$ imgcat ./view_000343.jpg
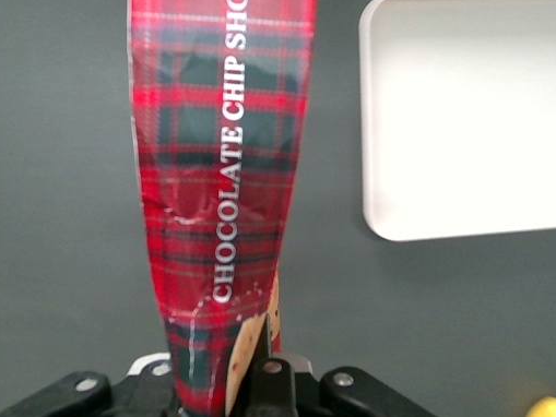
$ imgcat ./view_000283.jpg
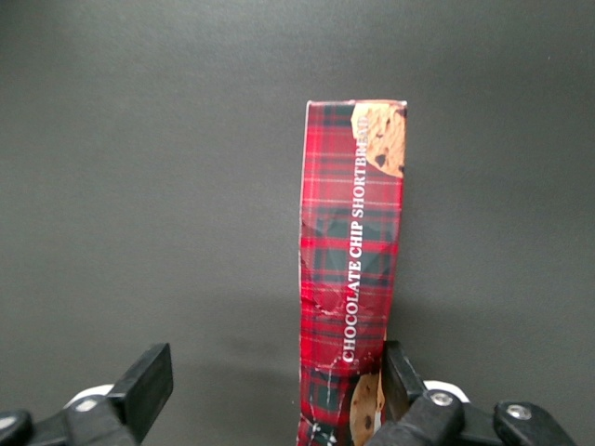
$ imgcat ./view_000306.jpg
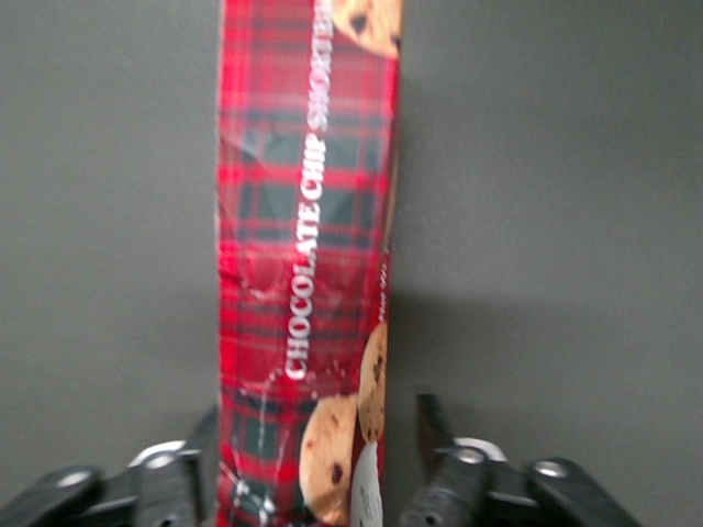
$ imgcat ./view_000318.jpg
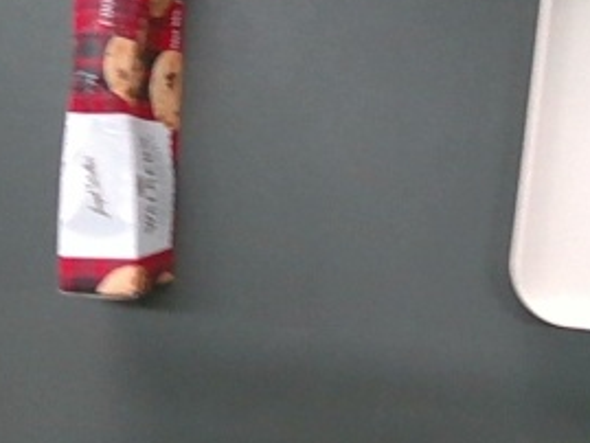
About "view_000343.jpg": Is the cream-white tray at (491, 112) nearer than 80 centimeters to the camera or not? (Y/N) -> Y.
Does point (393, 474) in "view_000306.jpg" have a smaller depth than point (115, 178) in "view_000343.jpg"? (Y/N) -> Y.
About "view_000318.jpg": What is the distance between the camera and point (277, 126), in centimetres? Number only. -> 48.2
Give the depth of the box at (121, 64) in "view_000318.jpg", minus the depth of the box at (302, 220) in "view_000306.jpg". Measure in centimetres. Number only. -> 31.5
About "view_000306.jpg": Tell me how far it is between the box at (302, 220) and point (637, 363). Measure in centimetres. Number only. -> 13.3
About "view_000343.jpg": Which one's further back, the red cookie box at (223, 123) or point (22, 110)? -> point (22, 110)
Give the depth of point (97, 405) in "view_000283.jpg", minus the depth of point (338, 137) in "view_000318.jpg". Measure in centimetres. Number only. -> -37.9
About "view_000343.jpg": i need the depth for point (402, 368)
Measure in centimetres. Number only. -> 48.8
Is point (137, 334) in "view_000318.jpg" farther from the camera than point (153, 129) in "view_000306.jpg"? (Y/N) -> Y.
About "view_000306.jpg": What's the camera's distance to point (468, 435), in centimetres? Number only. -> 15.0
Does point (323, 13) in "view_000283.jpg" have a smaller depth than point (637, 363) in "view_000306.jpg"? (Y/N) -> N.
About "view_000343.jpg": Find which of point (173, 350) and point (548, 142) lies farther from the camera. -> point (548, 142)
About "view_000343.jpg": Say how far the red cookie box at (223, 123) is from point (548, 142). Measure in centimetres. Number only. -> 49.4
